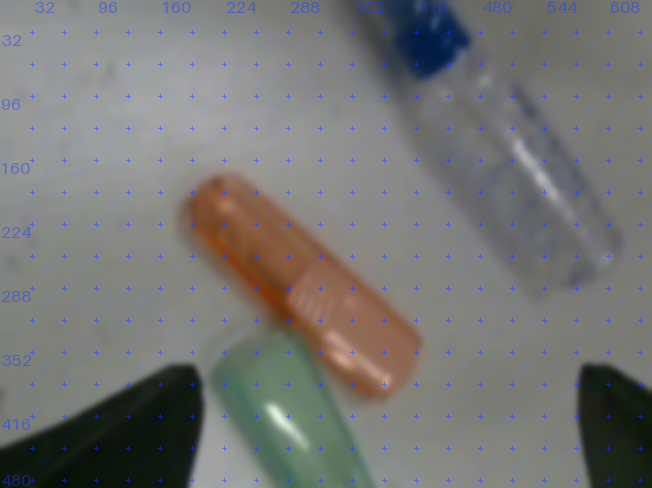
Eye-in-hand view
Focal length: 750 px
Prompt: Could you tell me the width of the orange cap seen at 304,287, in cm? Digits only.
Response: 2.5

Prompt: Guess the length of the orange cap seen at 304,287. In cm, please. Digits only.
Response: 8.5

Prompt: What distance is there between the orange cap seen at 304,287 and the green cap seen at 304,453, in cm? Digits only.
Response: 4.8

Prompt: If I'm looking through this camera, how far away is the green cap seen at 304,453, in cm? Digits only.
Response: 21.6

